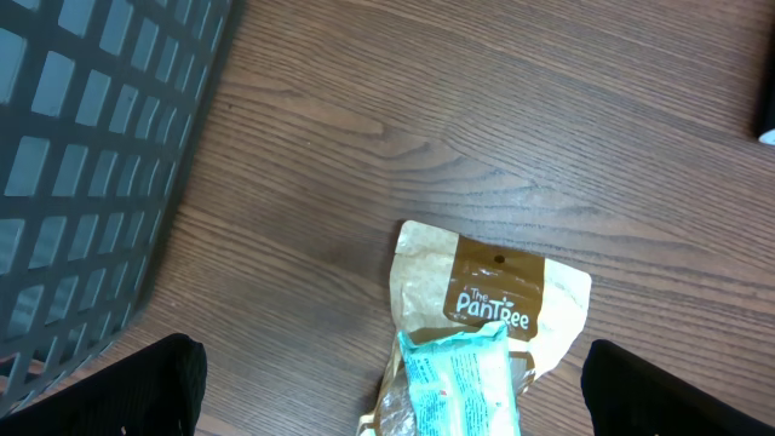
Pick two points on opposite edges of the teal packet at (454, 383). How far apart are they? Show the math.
Physical size ≈ 7.4 cm
Endpoints: (408, 389), (510, 377)
Size in the image = √((510 - 408)² + (389 - 377)²) = 103 px
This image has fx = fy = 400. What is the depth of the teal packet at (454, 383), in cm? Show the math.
Depth = focal length × physical size / size in the image = 400 × 7.4 / 103 = 28.7 cm
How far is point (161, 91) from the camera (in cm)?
22.9
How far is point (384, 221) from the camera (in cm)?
32.1
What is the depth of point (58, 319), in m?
0.204
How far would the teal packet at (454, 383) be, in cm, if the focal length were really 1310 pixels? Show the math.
Depth = focal length × physical size / size in the image = 1310 × 7.4 / 103 = 94.1 cm
